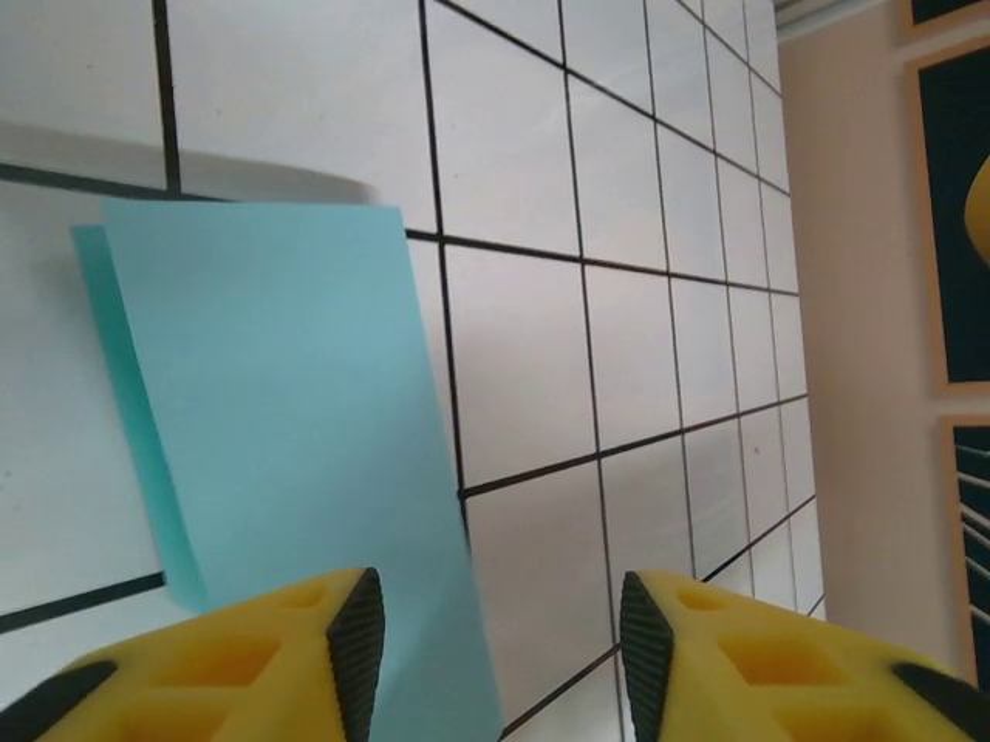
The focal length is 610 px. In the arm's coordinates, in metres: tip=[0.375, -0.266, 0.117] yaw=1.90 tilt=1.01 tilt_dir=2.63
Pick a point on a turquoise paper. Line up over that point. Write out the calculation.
Turquoise paper: pixel (273, 316)
Going straight down, the gripper lands at: (202, 540)
Offset right in the picture ≈ 0.015 m
Offset up in the picture ≈ 0.062 m
Picture right, in the arm's axes = (cos(yaw), sin(yaw)) = (cos(1.90), sin(1.90)) = (-0.323, 0.946)
Picture up, in the arm's axes = (-sin(yaw), cos(yaw)) = (-0.946, -0.323)
Move = offset right × picture right + offset up × picture up = 0.015 × (-0.323, 0.946) + 0.062 × (-0.946, -0.323) = (-0.063, -0.006) m
New position = tip + move = (0.375, -0.266) + (-0.063, -0.006) = (0.312, -0.272) m
Length of the move = √((-0.063)² + (-0.006)²) = 0.063 m
Lined up before the move (within 0.02 m)? 0.063 ≥ 0.02, so no
